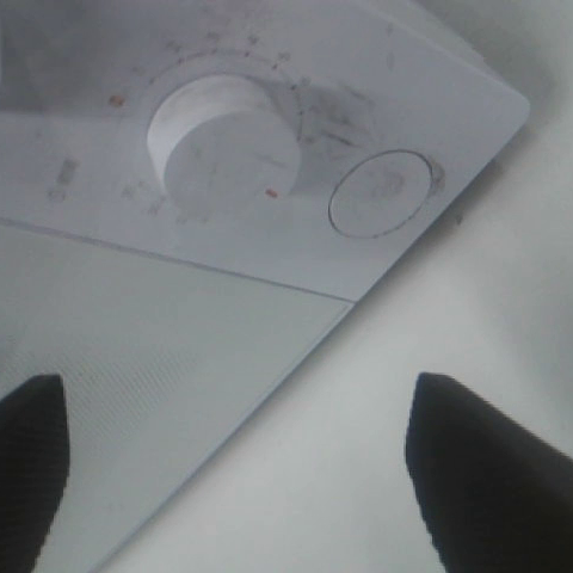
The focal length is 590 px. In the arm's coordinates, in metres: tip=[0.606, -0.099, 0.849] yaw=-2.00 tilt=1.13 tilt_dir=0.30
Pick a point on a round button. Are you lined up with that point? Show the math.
Round button: at (384, 190)
Going straight down, the gripper lands at: (532, 446)
Error right in the image ≈ -0.008 m
Error up in the image ≈ 0.077 m
Image right, in the arm's axes = (cos(yaw), sin(yaw)) = (cos(-2.00), sin(-2.00)) = (-0.416, -0.909)
Image up, in the arm's axes = (-sin(yaw), cos(yaw)) = (0.909, -0.416)
Move = error right × image right + error up × image up = -0.008 × (-0.416, -0.909) + 0.077 × (0.909, -0.416) = (0.073, -0.025) m
Target = tip + move = (0.606, -0.099) + (0.073, -0.025) = (0.679, -0.124) m
Length of the move = √(0.073² + (-0.025)²) = 0.077 m
Lined up (within 0.02 m)? 0.077 ≥ 0.02, so no
